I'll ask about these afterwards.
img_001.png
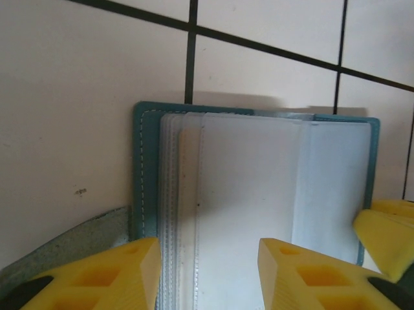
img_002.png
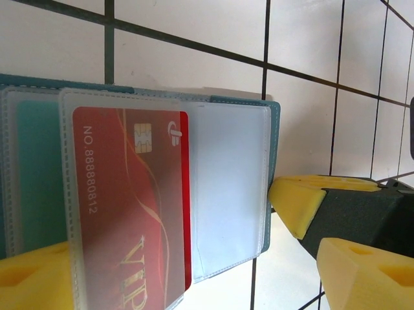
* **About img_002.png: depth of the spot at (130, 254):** 4 in.
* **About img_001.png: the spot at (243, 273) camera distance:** 5 in.
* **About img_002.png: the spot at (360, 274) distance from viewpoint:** 3 in.
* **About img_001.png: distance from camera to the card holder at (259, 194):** 5 in.
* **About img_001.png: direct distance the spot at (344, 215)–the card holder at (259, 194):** 3 in.
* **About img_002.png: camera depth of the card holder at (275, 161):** 7 in.
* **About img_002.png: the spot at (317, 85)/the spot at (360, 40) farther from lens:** The spot at (360, 40).
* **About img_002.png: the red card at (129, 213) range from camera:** 4 in.
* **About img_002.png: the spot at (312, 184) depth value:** 6 in.
